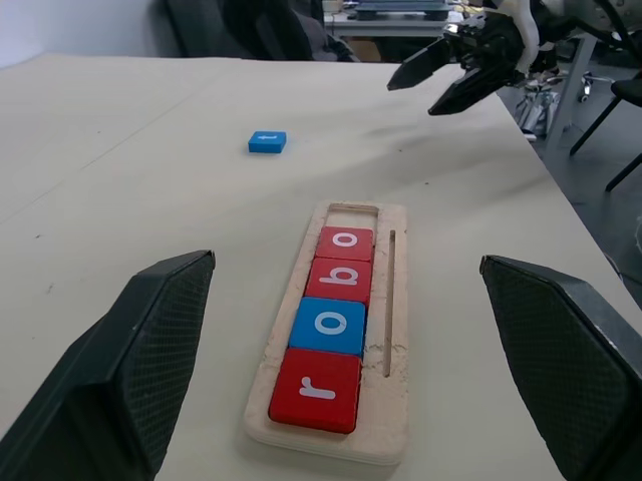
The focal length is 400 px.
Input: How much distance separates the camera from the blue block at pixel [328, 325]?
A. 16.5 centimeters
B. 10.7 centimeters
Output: A. 16.5 centimeters
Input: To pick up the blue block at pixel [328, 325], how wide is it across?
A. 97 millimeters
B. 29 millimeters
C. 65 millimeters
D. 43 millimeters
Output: B. 29 millimeters
